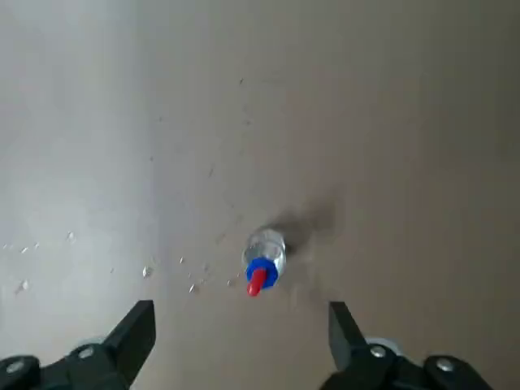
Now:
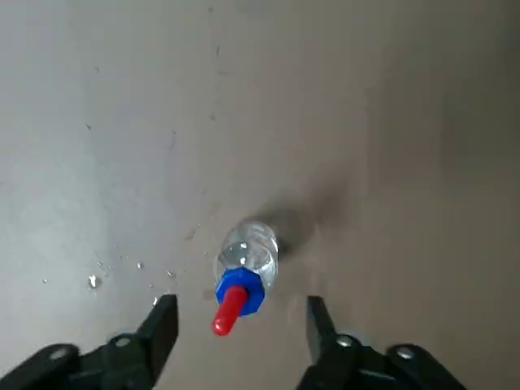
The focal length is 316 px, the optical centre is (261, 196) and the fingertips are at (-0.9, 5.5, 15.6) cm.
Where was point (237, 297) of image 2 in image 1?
[261, 274]
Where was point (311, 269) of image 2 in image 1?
[309, 265]
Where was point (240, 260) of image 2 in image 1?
[260, 253]
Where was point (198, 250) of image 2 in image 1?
[226, 249]
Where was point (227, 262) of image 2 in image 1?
[250, 256]
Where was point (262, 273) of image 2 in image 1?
[276, 263]
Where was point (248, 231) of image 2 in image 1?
[265, 235]
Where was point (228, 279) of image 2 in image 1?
[254, 263]
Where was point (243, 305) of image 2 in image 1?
[264, 280]
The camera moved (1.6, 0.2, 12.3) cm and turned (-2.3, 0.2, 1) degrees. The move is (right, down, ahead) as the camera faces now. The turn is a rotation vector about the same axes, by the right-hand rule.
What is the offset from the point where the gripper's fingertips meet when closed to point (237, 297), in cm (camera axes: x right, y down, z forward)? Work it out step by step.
Same point in image 1: (261, 274)
Lens distortion: small
Corrected for the turn = (261, 274) rotated by (2.3, -0.2, -1) degrees = (261, 261)
Shift in y = 261 - 297 = -36 px
Pixels from centre = 261 - 196 = 65 px
Depth = (focal length * move down - pixels from centre * move ahead) / shift = (316 * 0.2 - 65 * 12.3) / (-36) = (63.2 - 799.5) / (-36) = -736.3 / (-36) = 20.5 cm
Right of the camera = (x - centre x) * depth / focal length = (237 - 261) * 20.5 / 316 = -1.6 cm
Down from the camera = (y - centre y) * depth / focal length = (297 - 196) * 20.5 / 316 = 6.6 cm
From the fingertips = (right, down, depth) - fingertips = (-1.6, 6.6, 20.5) - (-0.9, 5.5, 15.6) = (-0.7, 1.1, 4.9) cm
Between the fingers? no
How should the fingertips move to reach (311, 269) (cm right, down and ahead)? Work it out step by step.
Same point in image 1: (309, 265)
Lens distortion: small
Corrected for the turn = (309, 265) rotated by (2.3, -0.2, -1) degrees = (309, 251)
Shift in y = 251 - 269 = -18 px
Pixels from centre = 251 - 196 = 55 px
Depth = (focal length * move down - pixels from centre * move ahead) / shift = (316 * 0.2 - 55 * 12.3) / (-18) = (63.2 - 676.5) / (-18) = -613.3 / (-18) = 34.1 cm
Right of the camera = (x - centre x) * depth / focal length = (311 - 261) * 34.1 / 316 = 5.4 cm
Down from the camera = (y - centre y) * depth / focal length = (269 - 196) * 34.1 / 316 = 7.9 cm
From the fingertips = (right, down, depth) - fingertips = (5.4, 7.9, 34.1) - (-0.9, 5.5, 15.6) = (6.3, 2.4, 18.5) cm
Between the fingers? no
